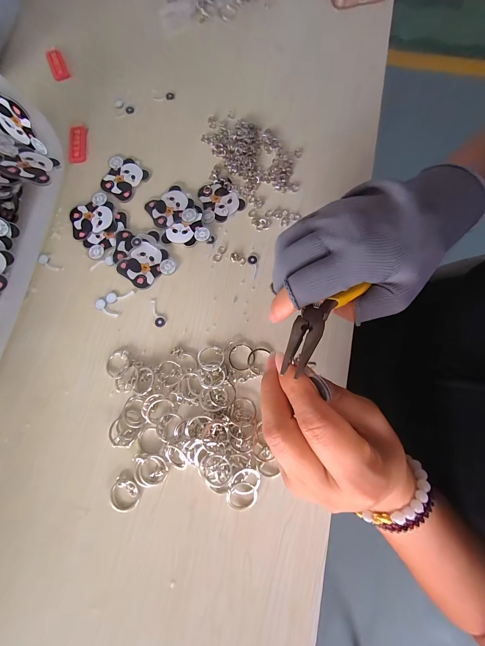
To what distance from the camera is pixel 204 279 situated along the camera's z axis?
0.257 m

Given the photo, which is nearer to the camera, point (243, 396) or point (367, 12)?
point (243, 396)

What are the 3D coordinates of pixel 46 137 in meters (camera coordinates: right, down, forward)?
(-0.203, -0.193, 0.266)

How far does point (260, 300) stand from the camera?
0.250m

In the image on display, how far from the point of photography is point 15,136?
0.864 feet

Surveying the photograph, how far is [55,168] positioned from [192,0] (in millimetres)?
279

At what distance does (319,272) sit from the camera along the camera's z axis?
6.15 inches

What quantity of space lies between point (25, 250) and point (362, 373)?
359 mm

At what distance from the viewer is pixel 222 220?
0.884ft

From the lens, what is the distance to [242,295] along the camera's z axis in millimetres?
252

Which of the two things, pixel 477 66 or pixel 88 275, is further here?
pixel 477 66

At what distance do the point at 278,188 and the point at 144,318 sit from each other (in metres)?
0.194

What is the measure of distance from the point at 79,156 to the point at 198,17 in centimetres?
23.6

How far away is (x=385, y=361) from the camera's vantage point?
246 mm

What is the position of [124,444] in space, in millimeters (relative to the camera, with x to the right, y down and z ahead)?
(-102, 105, 223)

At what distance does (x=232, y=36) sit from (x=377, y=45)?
21.8cm

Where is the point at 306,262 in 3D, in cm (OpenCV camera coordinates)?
(4.0, -3.8, 16.3)

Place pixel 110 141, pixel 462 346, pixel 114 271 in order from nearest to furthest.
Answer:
pixel 462 346
pixel 114 271
pixel 110 141

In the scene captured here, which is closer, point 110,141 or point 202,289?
point 202,289

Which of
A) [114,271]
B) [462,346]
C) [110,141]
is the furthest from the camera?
[110,141]

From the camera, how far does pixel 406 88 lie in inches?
46.53

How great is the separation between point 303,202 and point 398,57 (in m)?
1.621

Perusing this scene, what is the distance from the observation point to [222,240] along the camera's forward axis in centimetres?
26.5
